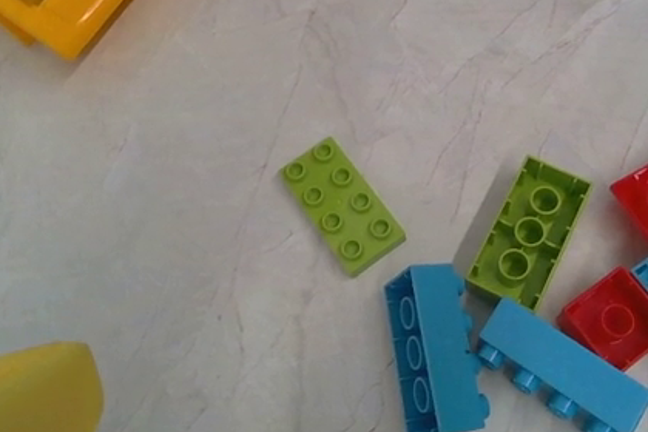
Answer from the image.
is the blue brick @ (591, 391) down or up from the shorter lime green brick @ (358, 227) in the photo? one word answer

Down.

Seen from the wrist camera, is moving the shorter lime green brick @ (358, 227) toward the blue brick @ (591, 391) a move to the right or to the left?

Right.

